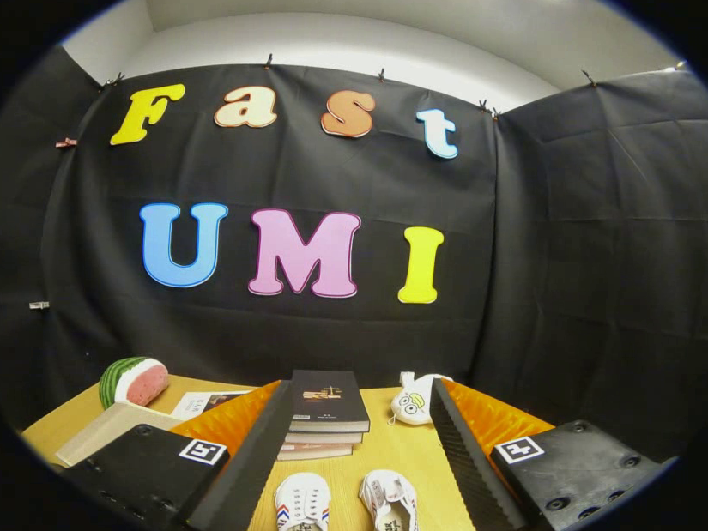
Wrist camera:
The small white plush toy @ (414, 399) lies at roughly 615 mm from the camera.
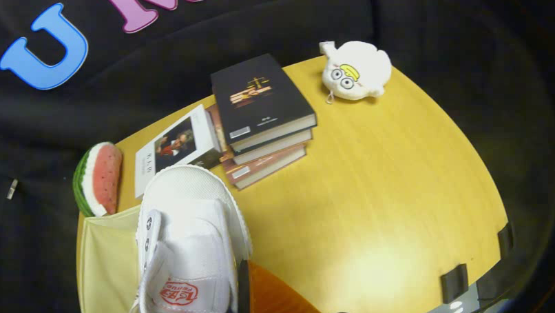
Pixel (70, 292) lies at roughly 494 mm from the camera.
